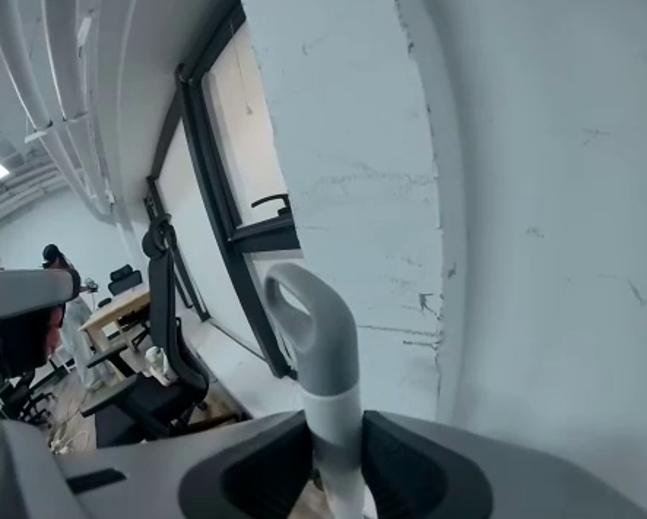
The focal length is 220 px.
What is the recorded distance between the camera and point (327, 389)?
0.067 metres

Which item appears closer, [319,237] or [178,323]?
[319,237]

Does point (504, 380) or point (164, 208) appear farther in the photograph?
point (164, 208)

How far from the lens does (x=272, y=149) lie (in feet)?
2.252

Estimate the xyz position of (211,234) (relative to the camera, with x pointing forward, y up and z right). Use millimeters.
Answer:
(1325, 171, -699)

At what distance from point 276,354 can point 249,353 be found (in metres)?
0.500

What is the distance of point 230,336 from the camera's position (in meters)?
1.856

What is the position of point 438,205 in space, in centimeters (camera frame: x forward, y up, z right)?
(9.5, 2.6, 5.2)

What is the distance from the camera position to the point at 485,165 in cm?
10.5

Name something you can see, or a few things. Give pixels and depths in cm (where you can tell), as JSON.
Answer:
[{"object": "broom", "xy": [326, 369], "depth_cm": 6.6}, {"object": "white wall", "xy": [567, 217]}]

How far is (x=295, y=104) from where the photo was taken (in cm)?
12.7

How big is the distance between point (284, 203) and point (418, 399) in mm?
682

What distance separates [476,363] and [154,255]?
1129 millimetres

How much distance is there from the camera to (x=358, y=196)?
121 mm

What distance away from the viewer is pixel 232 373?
139.3 cm

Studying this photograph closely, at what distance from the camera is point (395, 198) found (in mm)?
107

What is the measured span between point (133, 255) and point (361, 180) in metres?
4.160

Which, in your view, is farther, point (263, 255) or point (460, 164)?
point (263, 255)
